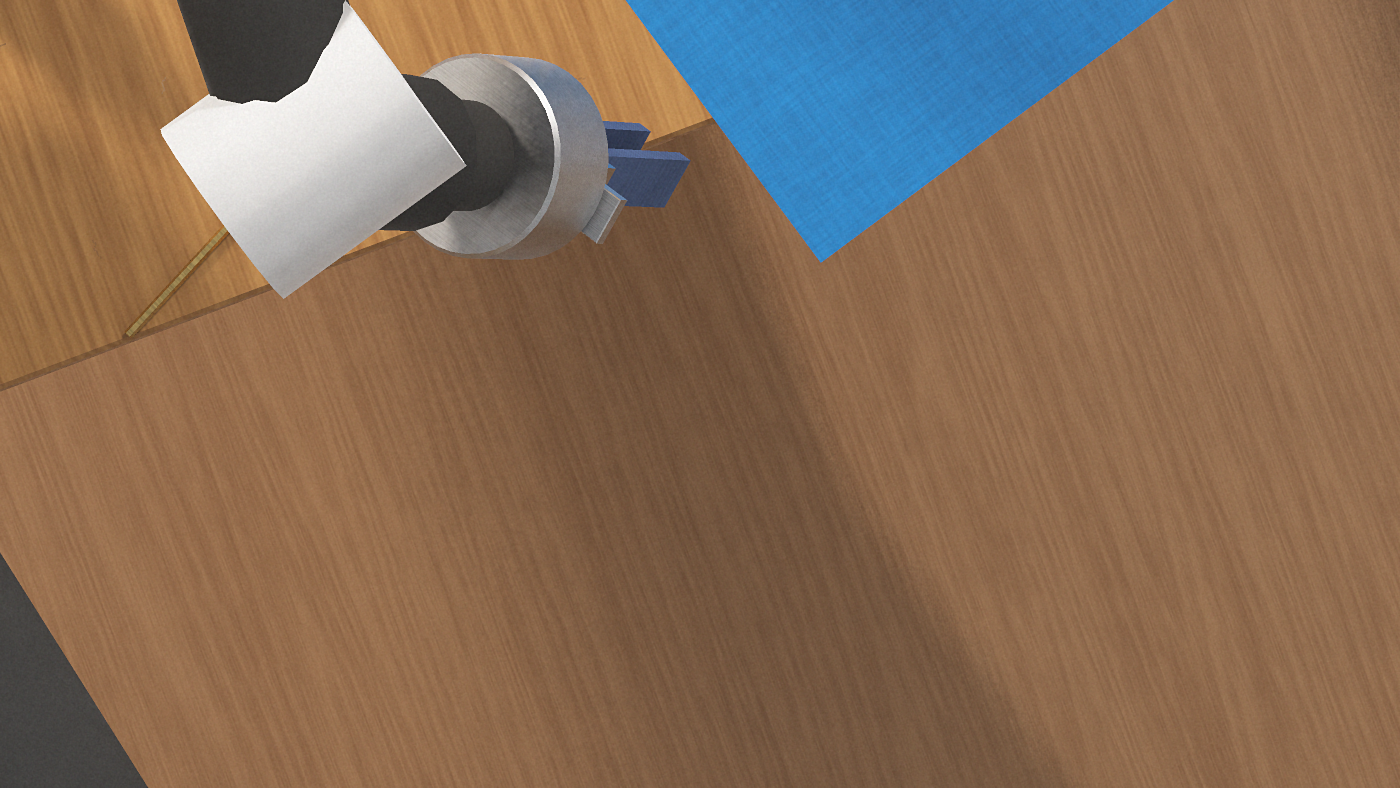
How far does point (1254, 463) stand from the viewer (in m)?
3.343

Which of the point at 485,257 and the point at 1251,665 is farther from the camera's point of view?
the point at 1251,665

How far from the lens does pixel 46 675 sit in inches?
80.68

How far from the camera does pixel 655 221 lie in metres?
3.342

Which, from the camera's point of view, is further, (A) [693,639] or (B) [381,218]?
(A) [693,639]

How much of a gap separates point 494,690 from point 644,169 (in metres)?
0.935

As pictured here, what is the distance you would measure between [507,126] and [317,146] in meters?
0.147

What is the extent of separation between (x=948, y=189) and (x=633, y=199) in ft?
2.952

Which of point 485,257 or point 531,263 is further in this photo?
point 531,263

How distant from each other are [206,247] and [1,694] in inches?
23.31

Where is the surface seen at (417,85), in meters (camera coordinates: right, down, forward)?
(-0.109, -0.119, 2.295)

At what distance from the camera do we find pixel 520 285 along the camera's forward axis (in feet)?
10.965

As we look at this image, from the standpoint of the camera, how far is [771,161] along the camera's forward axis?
2607 millimetres

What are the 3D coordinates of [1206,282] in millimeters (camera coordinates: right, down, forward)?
(285, -63, 3342)

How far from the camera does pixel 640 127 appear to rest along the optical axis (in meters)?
2.485

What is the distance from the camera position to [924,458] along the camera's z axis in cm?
334.3

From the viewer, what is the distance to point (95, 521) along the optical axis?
3343mm

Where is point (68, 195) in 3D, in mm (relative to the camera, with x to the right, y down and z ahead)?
(-277, -87, 2607)

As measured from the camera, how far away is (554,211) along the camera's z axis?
2.351 meters

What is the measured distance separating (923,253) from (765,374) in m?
0.112

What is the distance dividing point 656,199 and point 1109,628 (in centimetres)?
92.8
